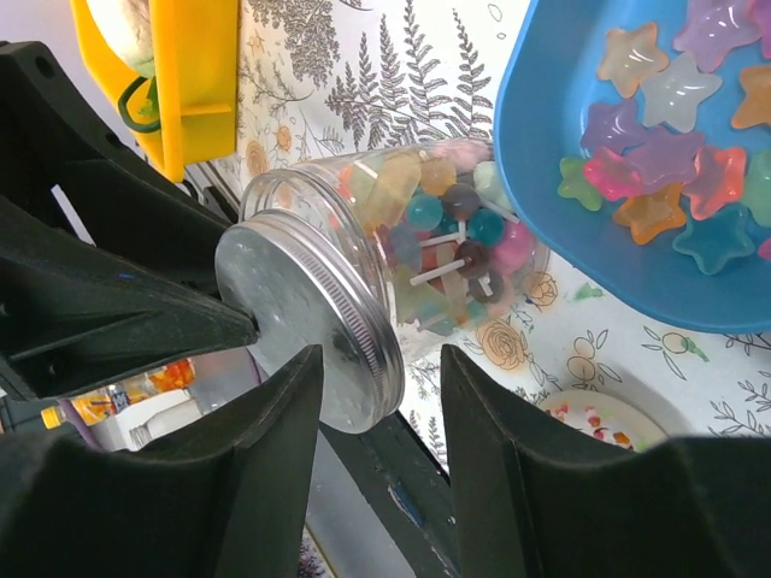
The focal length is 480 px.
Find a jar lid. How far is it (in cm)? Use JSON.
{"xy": [282, 273], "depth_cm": 14.6}
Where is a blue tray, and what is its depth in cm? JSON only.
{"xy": [549, 87], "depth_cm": 15.3}
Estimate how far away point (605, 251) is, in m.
0.149
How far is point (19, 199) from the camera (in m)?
0.173
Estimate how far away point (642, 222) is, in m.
0.151
